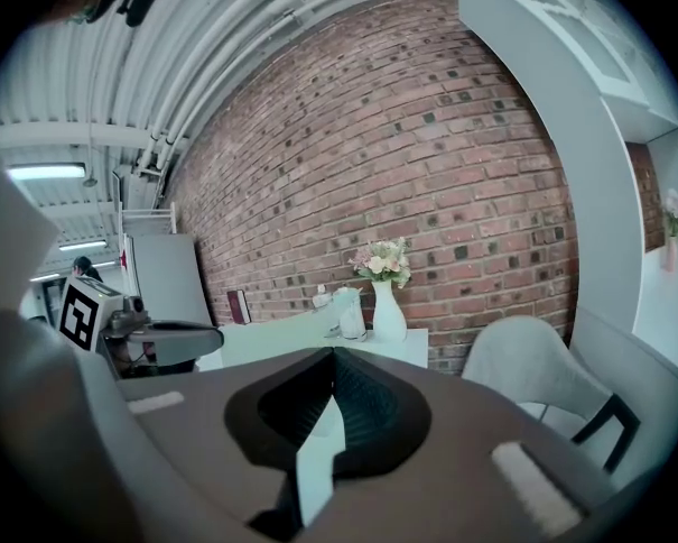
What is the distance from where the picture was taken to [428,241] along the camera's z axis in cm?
50.4

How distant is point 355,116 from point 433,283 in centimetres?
67.9

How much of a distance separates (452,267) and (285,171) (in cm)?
78.6

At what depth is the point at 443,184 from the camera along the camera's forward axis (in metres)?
0.446

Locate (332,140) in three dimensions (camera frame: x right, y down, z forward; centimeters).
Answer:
(-2.4, -51.7, 56.6)

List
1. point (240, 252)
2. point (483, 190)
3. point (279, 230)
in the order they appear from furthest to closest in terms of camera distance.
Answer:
point (240, 252) → point (279, 230) → point (483, 190)

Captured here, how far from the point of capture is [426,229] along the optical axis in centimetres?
49.9

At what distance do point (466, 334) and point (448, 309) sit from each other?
0.397 ft

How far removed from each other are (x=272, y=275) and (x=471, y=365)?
2.855 ft

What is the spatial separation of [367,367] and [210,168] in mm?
1599

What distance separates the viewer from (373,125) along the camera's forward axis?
19.23 inches

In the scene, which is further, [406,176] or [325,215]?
[325,215]

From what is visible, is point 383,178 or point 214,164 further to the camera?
point 214,164

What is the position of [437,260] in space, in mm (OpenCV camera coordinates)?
(317, -32, 502)

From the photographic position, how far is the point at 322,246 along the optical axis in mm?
678

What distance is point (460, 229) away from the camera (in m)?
0.453

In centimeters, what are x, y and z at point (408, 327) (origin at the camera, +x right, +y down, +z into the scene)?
(25.3, 20.3, 58.2)

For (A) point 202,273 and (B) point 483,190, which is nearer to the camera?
(B) point 483,190

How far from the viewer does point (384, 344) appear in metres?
0.488

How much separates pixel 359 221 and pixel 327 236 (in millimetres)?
140

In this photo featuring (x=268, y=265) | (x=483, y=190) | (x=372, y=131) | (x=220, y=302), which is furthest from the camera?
(x=220, y=302)

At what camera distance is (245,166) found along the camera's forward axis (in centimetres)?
80.1

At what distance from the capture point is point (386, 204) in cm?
54.0
